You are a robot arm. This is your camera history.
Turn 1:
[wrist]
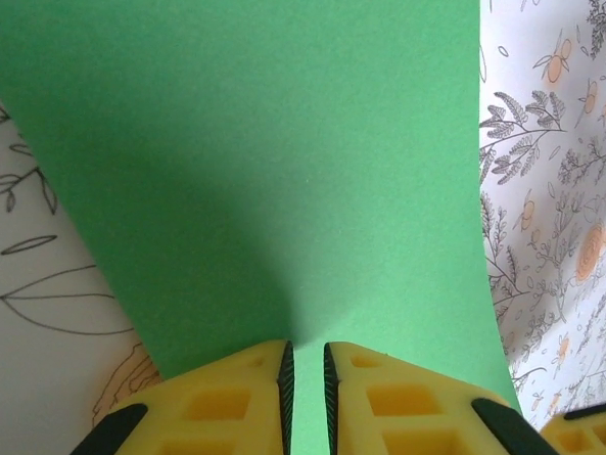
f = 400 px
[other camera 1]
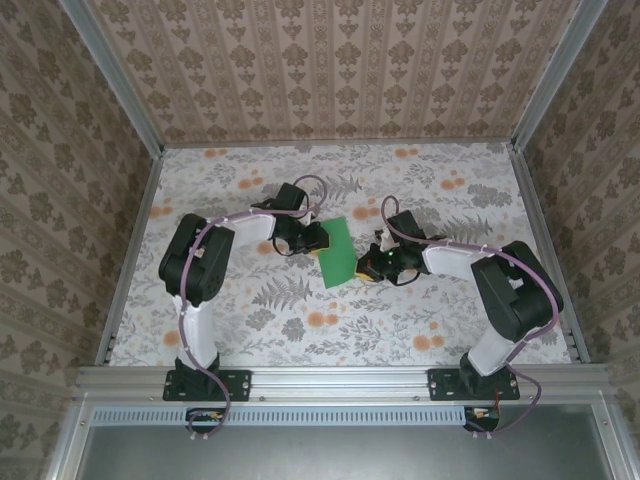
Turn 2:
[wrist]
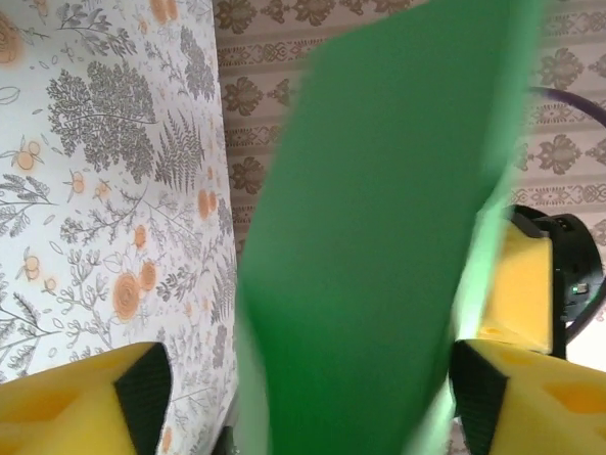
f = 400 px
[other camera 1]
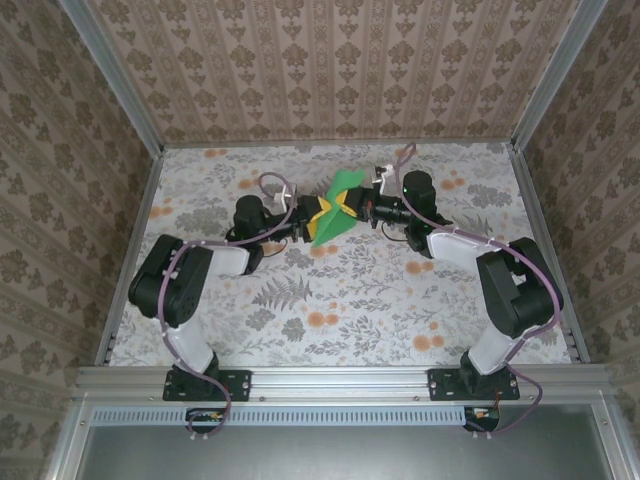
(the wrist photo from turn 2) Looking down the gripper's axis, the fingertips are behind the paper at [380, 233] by 21 millimeters.
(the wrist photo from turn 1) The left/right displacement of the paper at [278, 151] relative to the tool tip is 7 millimeters left.
